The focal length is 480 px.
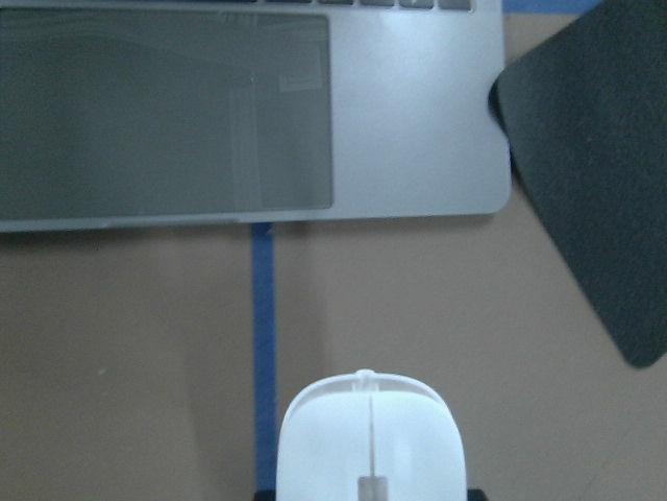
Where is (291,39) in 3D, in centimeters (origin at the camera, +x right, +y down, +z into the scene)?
(-1.8, -9.2, 20.9)

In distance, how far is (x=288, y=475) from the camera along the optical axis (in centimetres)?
12.7

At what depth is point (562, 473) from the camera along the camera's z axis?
21.8cm

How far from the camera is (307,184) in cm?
20.7

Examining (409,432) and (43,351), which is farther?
(43,351)

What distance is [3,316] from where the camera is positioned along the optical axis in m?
0.19

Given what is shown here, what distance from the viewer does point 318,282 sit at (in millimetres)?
208

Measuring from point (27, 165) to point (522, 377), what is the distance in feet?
0.76

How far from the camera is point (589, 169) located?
228 mm

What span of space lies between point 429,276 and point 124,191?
135 mm

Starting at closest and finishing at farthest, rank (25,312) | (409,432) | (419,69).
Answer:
1. (409,432)
2. (25,312)
3. (419,69)

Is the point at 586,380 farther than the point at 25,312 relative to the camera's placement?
Yes

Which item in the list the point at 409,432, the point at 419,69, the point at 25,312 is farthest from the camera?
the point at 419,69

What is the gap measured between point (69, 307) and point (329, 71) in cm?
14.7

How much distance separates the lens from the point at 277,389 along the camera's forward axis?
8.14 inches

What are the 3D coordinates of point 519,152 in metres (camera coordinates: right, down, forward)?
(0.086, -0.046, 0.223)

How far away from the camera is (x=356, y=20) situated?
0.701 feet

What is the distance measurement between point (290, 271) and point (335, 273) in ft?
0.06

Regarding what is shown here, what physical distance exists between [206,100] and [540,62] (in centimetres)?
15.4

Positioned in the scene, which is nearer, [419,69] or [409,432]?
[409,432]

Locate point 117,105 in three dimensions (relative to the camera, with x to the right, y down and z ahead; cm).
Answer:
(-9.0, -6.1, 20.1)

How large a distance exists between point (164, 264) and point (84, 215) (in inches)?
1.45

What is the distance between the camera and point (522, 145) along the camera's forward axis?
0.734 ft
